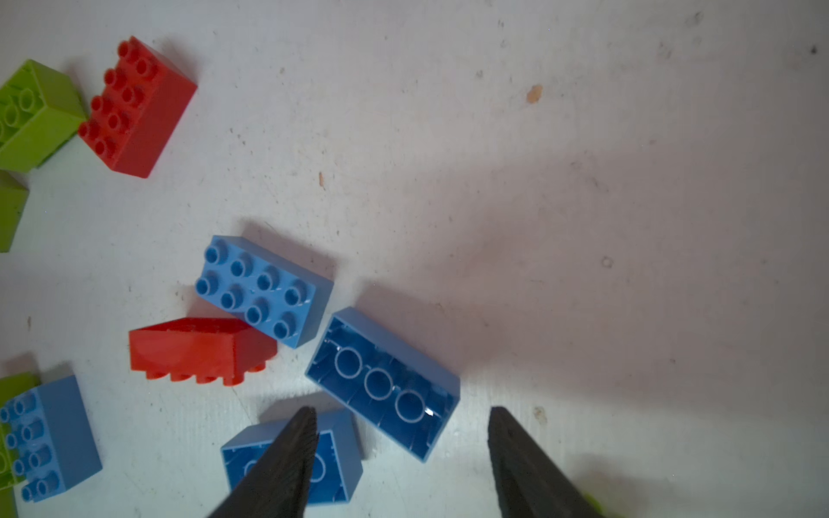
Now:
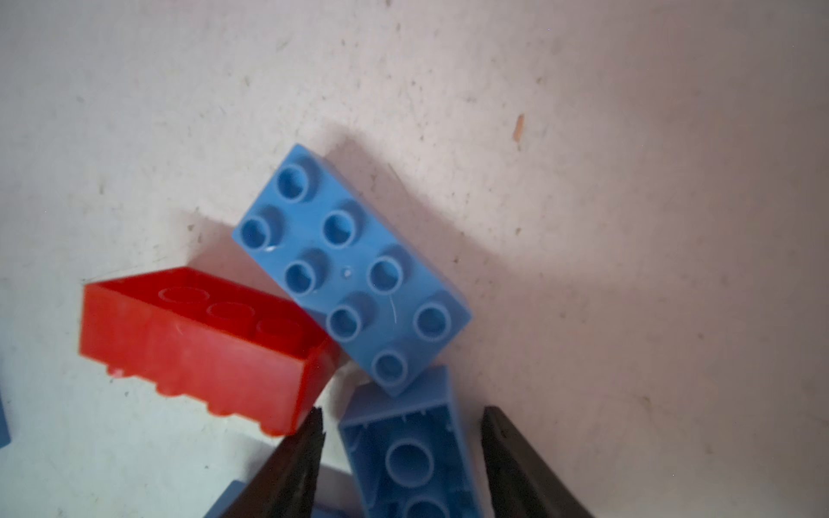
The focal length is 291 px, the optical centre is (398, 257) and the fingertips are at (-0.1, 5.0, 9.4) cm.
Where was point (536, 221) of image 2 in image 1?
[345, 224]
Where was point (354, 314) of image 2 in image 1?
[257, 309]
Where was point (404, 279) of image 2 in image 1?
[275, 281]
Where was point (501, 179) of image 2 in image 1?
[321, 208]
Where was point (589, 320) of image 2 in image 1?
[391, 269]
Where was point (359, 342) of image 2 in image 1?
[264, 323]
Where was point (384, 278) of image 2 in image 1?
[266, 284]
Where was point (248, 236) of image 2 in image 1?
[199, 288]
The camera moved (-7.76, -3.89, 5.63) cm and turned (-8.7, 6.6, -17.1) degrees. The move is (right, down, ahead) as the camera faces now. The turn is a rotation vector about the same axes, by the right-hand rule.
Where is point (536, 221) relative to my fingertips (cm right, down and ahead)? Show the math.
Match in image 1: (345, 224)
Lens distortion: small
Corrected for the turn = (345, 224) rotated by (8.7, -6.6, 17.1) degrees = (327, 157)
Parallax in x = 327 - 536 = -209 px
Pixels from centre = 327 - 398 = -71 px
Depth = (focal length * move right - pixels from centre * move ahead) / parallax = (291 * (-7.76) - (-71) * 5.63) / (-209) = (-2258.16 - (-399.73)) / (-209) = -1858.43 / (-209) = 8.9 cm
Right of the camera = (x - centre x) * depth / focal length = (536 - 398) * 8.9 / 291 = 4.2 cm
Down from the camera = (y - centre y) * depth / focal length = (221 - 257) * 8.9 / 291 = -1.1 cm
Offset = (right, down, depth) - fingertips = (4.2, -1.1, 8.9) - (-0.1, 5.0, 9.4) = (4.3, -6.1, -0.5) cm
Between the fingers? no
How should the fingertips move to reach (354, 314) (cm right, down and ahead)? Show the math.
Match in image 1: (257, 309)
Lens distortion: small
Corrected for the turn = (257, 309) rotated by (8.7, -6.6, 17.1) degrees = (211, 215)
Parallax in x = 211 - 354 = -143 px
Pixels from centre = 211 - 398 = -187 px
Depth = (focal length * move right - pixels from centre * move ahead) / parallax = (291 * (-7.76) - (-187) * 5.63) / (-143) = (-2258.16 - (-1052.81)) / (-143) = -1205.35 / (-143) = 8.4 cm
Right of the camera ≈ -1.3 cm
Down from the camera ≈ 1.5 cm
Offset = (right, down, depth) - fingertips = (-1.3, 1.5, 8.4) - (-0.1, 5.0, 9.4) = (-1.2, -3.5, -1.0) cm
Between the fingers? no
